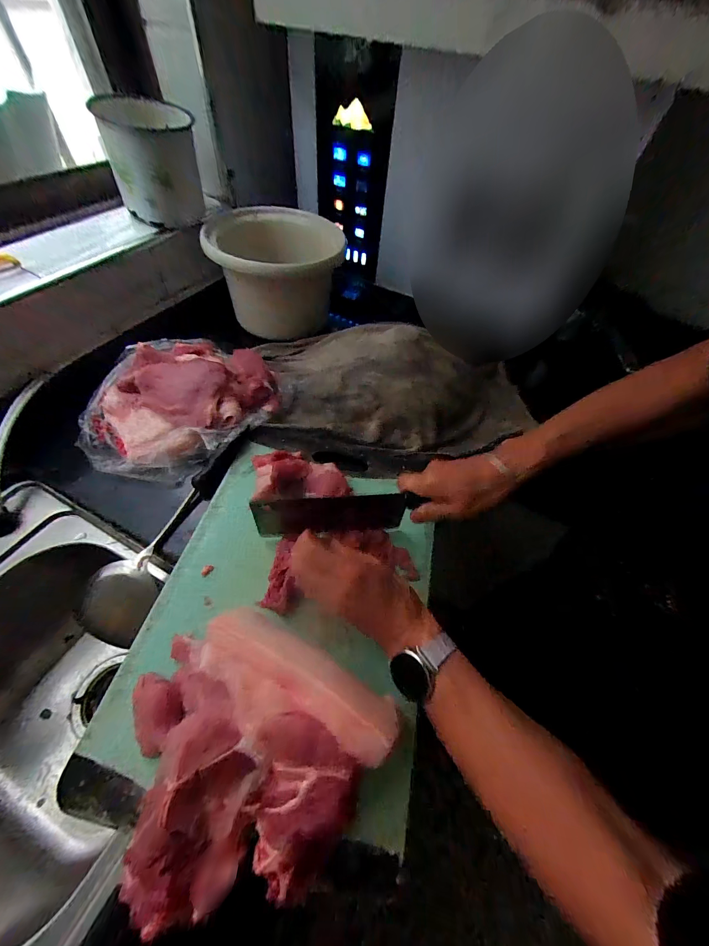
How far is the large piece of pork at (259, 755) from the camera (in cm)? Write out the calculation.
Endpoints: (253, 609), (146, 942)
Actual size: about 28.6 cm
Apparent size = sqrt((253 - 146)^2 + (942 - 609)^2) = 350 px
Focal length: about 330 px
Depth = focal length * actual size / apparent size = 330 * 28.6 / 350 = 27.0 cm
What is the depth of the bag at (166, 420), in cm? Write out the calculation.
Endpoints: (82, 412), (272, 412)
Actual size: about 28.8 cm
Apparent size = 272 - 82 = 190 px
Depth = focal length * actual size / apparent size = 330 * 28.8 / 190 = 50.0 cm
